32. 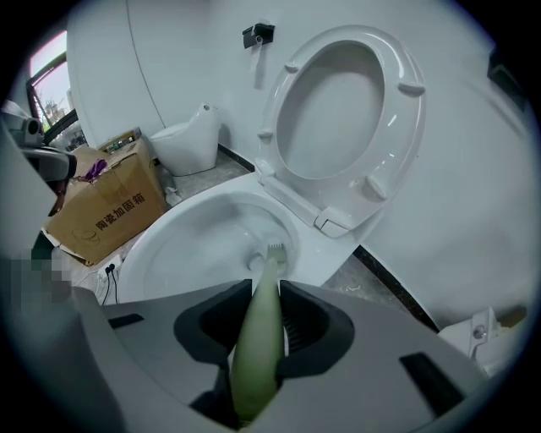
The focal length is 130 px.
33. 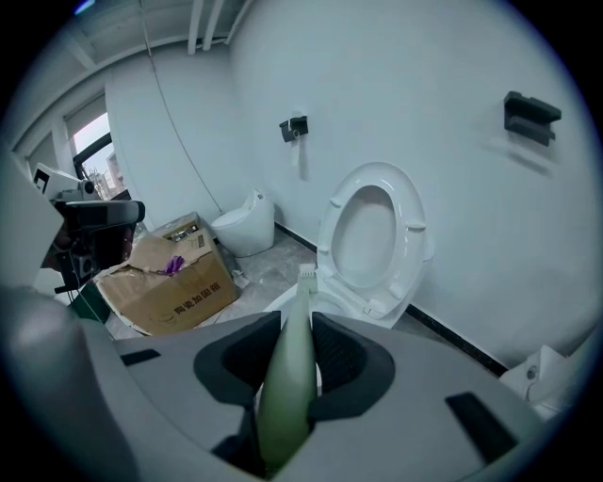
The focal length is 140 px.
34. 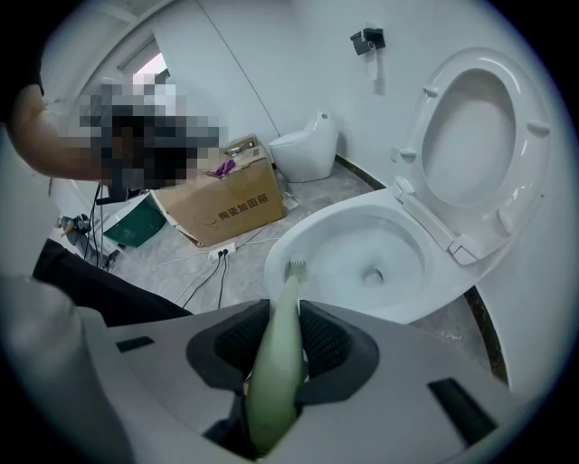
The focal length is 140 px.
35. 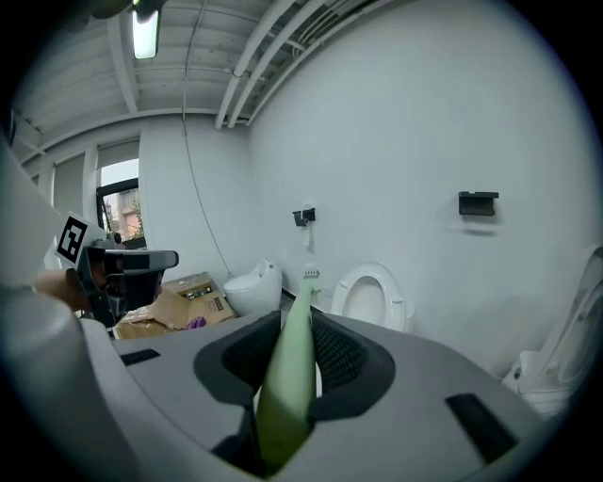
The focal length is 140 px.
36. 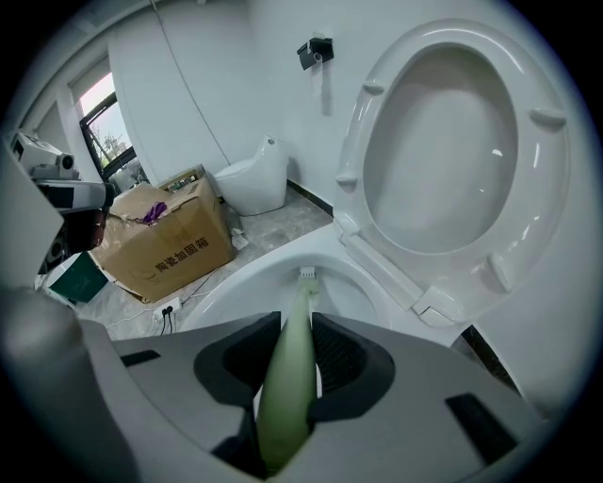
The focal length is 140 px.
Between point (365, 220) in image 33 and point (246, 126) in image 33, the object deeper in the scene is point (246, 126) in image 33.
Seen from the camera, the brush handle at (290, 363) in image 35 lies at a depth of 7.7 centimetres.
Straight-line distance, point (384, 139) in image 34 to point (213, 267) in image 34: 148.3 centimetres.
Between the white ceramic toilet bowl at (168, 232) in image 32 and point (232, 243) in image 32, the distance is 21.6 centimetres.
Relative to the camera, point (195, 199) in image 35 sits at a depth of 155.3 centimetres.
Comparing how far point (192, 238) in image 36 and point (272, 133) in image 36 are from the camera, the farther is point (272, 133) in image 36.
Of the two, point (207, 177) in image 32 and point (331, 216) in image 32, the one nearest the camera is point (331, 216) in image 32.
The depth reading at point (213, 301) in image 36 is 26.3 centimetres.
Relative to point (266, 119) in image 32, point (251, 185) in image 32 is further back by 8.9 centimetres.
